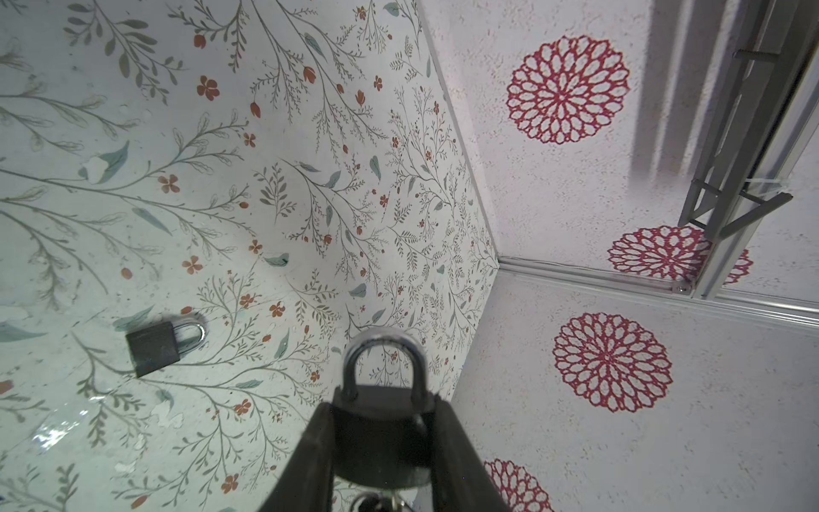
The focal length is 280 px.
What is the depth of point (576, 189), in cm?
58.3
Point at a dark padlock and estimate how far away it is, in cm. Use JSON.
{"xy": [382, 417], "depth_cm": 8.4}
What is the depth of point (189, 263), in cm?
24.0
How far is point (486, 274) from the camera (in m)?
0.753
